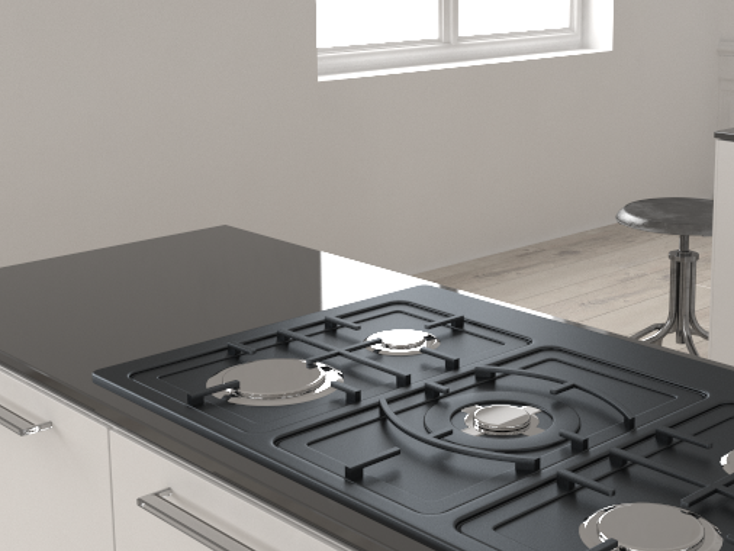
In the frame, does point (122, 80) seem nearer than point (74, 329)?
No

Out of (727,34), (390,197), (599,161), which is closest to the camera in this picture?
(390,197)

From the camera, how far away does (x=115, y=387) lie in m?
1.44

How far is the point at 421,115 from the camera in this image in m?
5.13

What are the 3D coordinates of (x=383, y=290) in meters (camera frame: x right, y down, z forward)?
(0.02, 0.02, 1.80)

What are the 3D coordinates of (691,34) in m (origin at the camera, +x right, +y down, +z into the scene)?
(1.61, -1.20, 6.22)

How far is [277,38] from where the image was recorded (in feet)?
15.1

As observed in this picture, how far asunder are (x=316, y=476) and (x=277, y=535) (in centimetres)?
6

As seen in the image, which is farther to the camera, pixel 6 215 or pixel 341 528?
pixel 6 215

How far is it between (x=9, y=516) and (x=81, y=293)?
332 mm

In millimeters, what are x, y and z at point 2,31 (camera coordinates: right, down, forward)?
(-1105, -744, 3932)

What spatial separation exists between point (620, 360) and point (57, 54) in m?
2.99

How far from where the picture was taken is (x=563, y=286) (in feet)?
16.5

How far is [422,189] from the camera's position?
17.1 feet

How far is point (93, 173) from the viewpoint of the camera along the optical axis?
4.23 m

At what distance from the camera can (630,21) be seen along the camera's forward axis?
5891 mm

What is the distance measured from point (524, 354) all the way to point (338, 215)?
3.47 meters

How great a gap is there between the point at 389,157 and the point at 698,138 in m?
2.12

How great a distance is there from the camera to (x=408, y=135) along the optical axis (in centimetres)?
511

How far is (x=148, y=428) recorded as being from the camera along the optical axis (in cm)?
134

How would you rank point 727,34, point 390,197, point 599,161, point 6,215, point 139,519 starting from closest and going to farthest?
point 139,519 < point 6,215 < point 390,197 < point 599,161 < point 727,34

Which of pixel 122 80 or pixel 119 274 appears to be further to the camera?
pixel 122 80

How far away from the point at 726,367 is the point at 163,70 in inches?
125
